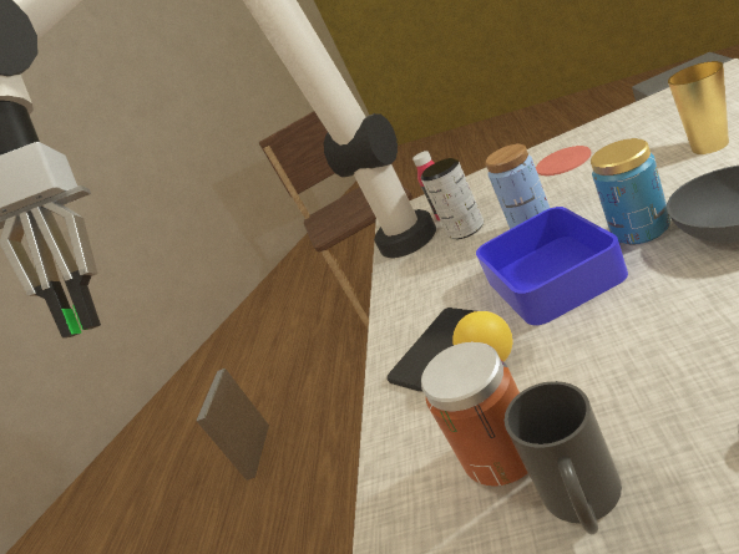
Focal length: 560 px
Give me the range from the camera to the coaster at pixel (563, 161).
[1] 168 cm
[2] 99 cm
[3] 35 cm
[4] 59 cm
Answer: 2
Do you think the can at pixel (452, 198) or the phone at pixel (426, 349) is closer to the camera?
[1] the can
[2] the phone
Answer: 2
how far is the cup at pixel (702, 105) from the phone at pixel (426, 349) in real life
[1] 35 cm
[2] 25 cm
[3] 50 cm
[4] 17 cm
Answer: 3
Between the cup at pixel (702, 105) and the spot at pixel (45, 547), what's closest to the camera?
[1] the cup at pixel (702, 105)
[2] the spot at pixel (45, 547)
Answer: 1
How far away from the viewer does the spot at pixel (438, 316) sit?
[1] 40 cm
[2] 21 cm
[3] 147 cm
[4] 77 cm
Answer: 4
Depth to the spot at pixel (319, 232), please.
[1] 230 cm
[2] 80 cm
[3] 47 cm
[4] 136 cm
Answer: 1
